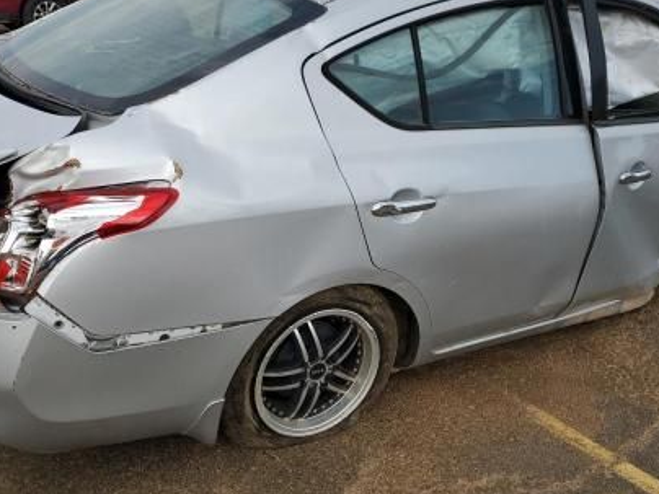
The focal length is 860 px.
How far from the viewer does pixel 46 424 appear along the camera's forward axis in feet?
7.38

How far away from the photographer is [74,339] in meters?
2.15

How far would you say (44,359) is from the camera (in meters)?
2.15

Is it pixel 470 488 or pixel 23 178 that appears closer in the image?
pixel 23 178

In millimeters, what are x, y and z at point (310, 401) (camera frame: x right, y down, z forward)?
(-62, 508, 2838)

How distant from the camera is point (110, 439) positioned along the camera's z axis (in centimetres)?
242

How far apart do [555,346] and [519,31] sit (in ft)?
4.51

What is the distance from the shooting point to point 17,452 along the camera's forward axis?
2.73m

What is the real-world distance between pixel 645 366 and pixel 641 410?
1.24ft

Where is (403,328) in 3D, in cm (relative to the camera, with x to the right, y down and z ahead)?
(25, 28, 292)

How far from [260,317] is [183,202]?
16.0 inches

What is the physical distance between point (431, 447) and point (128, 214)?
1.37 m

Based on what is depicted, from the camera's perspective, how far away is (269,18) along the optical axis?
8.86 feet

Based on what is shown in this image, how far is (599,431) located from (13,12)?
11436mm

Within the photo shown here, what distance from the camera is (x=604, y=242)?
10.6ft

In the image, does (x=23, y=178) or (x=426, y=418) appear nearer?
(x=23, y=178)

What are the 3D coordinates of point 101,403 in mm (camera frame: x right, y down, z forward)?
(-602, 414, 2289)

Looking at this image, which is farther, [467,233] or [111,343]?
[467,233]

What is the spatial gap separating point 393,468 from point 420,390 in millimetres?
517

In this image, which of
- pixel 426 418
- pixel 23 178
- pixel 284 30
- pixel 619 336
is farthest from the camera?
pixel 619 336

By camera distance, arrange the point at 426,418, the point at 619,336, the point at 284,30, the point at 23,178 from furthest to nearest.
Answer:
the point at 619,336 → the point at 426,418 → the point at 284,30 → the point at 23,178

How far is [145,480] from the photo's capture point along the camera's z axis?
2.66 metres

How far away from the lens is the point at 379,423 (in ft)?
9.95
